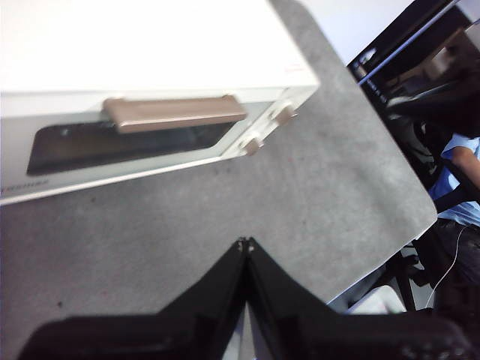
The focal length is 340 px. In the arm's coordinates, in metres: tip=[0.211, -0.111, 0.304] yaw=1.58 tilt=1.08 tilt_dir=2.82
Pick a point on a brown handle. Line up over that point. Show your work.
Brown handle: at (132, 116)
Going straight down, the gripper lands: below the picture
Gap right in the picture ≈ -0.042 m
Gap up in the picture ≈ 0.139 m
Picture right, in the arm's axes = (cos(yaw), sin(yaw)) = (cos(1.58), sin(1.58)) = (-0.009, 1.000)
Picture up, in the arm's axes = (-sin(yaw), cos(yaw)) = (-1.000, -0.009)
Move = gap right · picture right + gap up · picture up = -0.042 · (-0.009, 1.000) + 0.139 · (-1.000, -0.009) = (-0.139, -0.043) m
New position = tip + move = (0.211, -0.111) + (-0.139, -0.043) = (0.072, -0.154) m
Distance to move = √((-0.139)² + (-0.043)²) = 0.145 m
Lined up already (within 0.02 m)? 0.145 ≥ 0.02, so no
